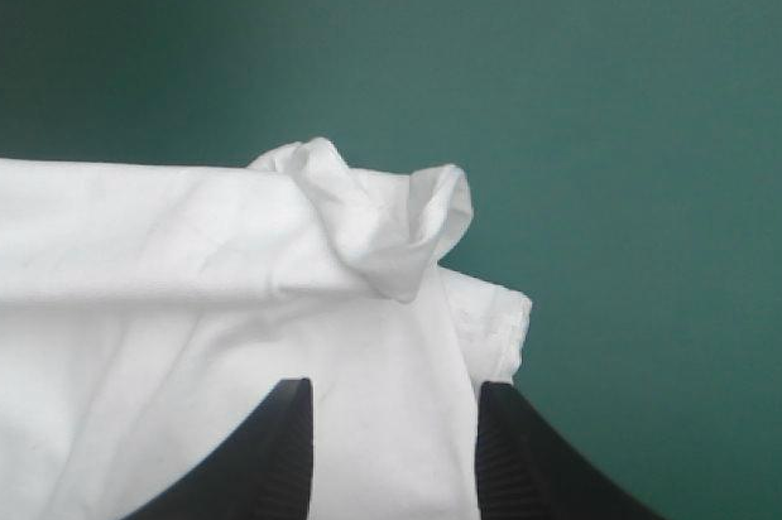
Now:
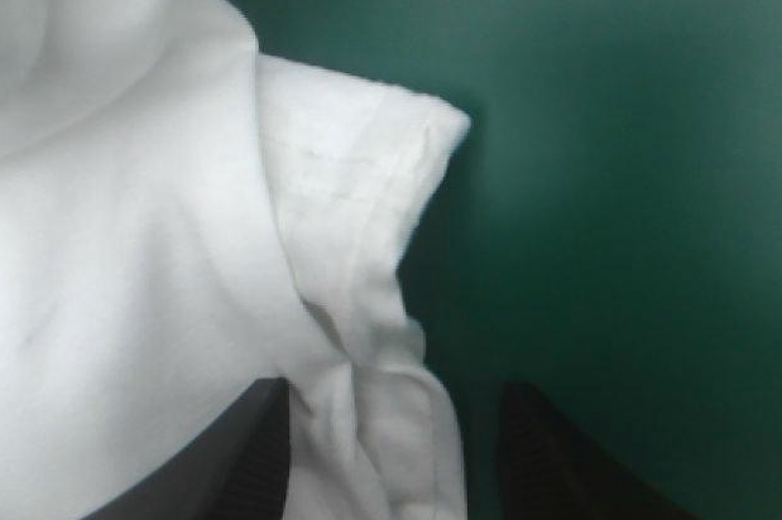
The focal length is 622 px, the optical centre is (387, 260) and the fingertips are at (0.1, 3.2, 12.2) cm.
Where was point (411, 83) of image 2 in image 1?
[506, 285]
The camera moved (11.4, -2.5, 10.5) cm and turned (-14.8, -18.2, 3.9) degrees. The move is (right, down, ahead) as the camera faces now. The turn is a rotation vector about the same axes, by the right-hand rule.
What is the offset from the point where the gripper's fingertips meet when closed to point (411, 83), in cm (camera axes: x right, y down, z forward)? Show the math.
Match in image 1: (506, 285)
Lens distortion: small
Without the rotation = (506, 285) rotated by (14.8, 18.2, -3.9) degrees = (736, 96)
Disparity in x = 736 − 411 = 325 px
Pixels from centre = 736 − 387 = 349 px
Depth = (focal length × move right − pixels from centre × move ahead) ÷ disparity = (622 × 11.4 − 349 × 10.5) ÷ 325 = (7090.8 − 3664.5) ÷ 325 = 3426.3 ÷ 325 = 10.5 cm
Right of the camera = (x − centre x) × depth ÷ focal length = (411 − 387) × 10.5 ÷ 622 = 0.4 cm
Down from the camera = (y − centre y) × depth ÷ focal length = (83 − 260) × 10.5 ÷ 622 = -3.0 cm
From the fingertips = (right, down, depth) − fingertips = (0.4, -3.0, 10.5) − (0.1, 3.2, 12.2) = (0.3, -6.2, -1.7) cm
Is that point where the fingertips would close? no
